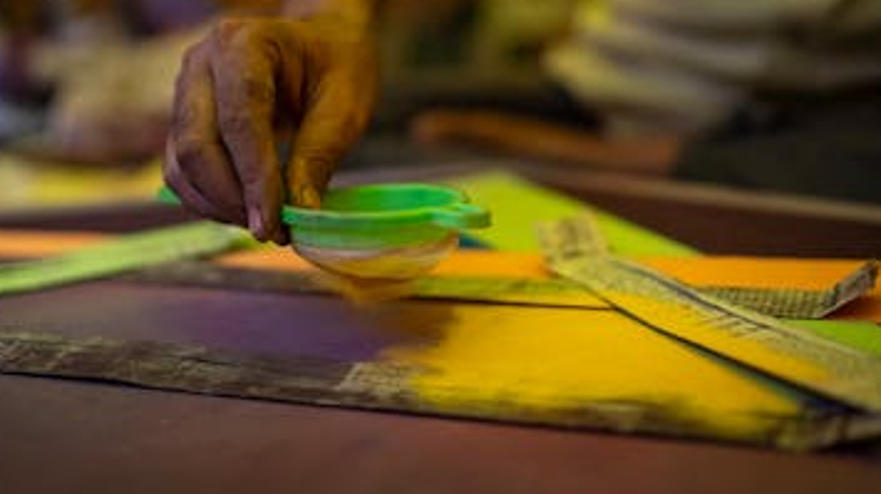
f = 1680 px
Is it the case that pixel [212, 172] is closer to the camera than pixel [755, 172]? Return JSON.
Answer:
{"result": true}
What is the depth value of the small green dish seen at [378, 229] in meters? Return JSON.
Answer:
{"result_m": 0.681}
Estimate how far from the lens pixel [304, 217] is. I need it in meters. Return JSON.
Answer:
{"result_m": 0.684}
